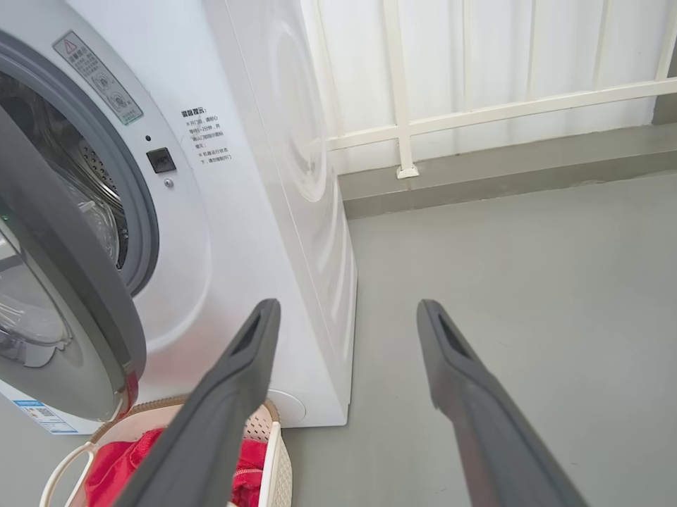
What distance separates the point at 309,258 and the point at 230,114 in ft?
0.686

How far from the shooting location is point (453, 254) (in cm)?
91.2

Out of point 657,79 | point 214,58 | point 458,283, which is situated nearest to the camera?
point 214,58

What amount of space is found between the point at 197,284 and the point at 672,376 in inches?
27.66

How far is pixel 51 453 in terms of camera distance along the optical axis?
638 mm

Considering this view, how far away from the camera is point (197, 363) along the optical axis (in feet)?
1.552

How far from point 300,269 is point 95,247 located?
0.218 metres

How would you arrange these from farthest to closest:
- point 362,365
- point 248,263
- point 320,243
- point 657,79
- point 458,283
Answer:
point 657,79, point 458,283, point 362,365, point 320,243, point 248,263

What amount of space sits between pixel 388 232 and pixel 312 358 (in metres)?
0.680

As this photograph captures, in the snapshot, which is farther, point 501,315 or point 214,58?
point 501,315

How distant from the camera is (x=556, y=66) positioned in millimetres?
1036

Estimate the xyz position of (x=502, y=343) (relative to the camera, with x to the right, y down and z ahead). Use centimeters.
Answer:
(30.3, 16.8, 63.6)

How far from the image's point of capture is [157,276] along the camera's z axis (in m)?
0.422

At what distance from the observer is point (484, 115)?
1.092 metres

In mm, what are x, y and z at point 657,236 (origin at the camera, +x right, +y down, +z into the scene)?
(744, -40, 784)

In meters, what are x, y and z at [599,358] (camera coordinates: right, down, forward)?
(0.434, 0.175, 0.566)

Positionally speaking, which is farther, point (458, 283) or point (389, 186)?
point (389, 186)

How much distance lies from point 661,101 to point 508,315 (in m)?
0.996

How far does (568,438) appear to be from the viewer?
0.471 m

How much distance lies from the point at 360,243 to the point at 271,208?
721 millimetres

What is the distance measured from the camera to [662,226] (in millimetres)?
808

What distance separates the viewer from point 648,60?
3.245 ft

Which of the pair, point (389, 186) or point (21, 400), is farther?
point (389, 186)
